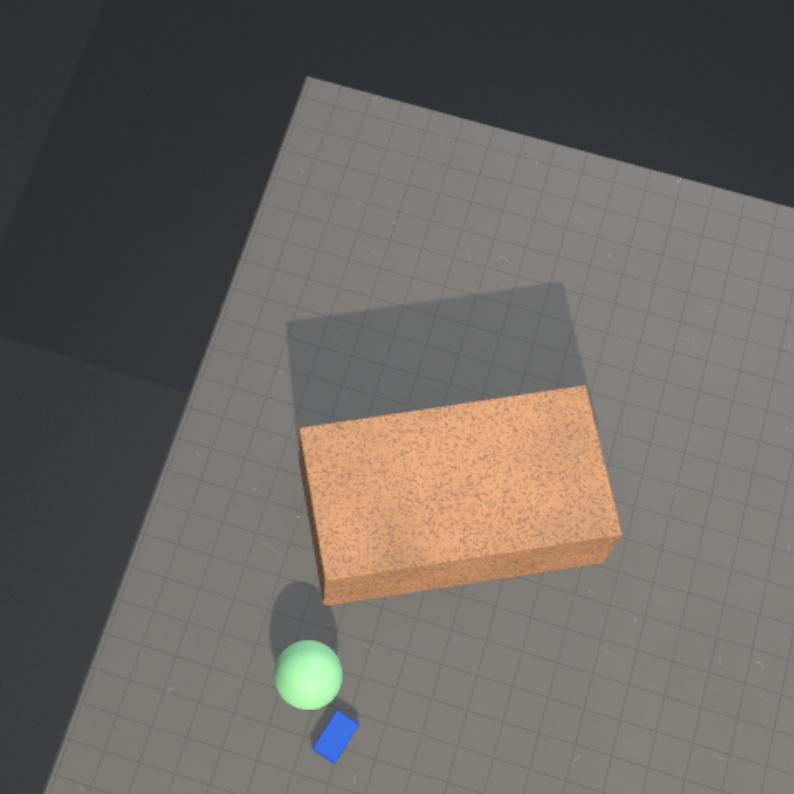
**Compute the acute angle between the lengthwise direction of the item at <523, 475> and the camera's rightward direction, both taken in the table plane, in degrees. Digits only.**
10

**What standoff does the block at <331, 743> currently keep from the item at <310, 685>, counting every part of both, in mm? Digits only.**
9

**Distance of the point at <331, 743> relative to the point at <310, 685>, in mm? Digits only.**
53

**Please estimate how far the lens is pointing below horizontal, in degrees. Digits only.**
69

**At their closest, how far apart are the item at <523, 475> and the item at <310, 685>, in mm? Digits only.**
33

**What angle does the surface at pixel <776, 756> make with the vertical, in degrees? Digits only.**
90

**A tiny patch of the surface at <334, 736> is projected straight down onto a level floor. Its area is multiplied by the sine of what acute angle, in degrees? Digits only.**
90

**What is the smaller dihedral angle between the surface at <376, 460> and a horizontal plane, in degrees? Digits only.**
0

